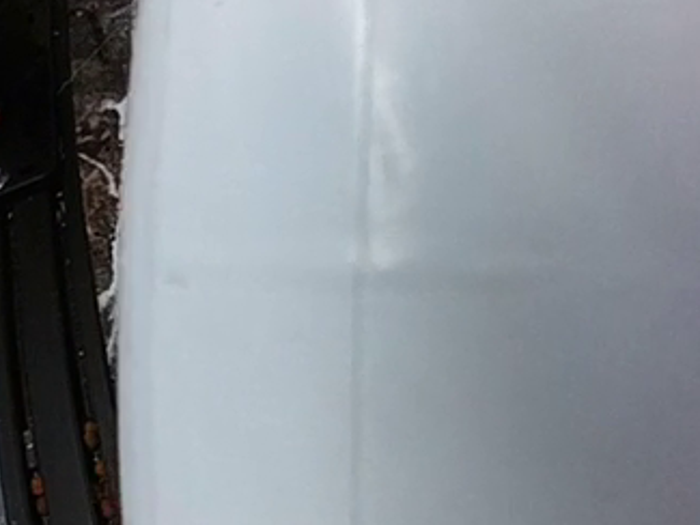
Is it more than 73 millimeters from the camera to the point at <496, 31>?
No.

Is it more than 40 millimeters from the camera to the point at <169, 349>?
Yes.

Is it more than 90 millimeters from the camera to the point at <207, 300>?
No.

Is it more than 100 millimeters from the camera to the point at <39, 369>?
Yes.

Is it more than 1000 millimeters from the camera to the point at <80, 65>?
No.

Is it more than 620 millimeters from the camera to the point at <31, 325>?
No.

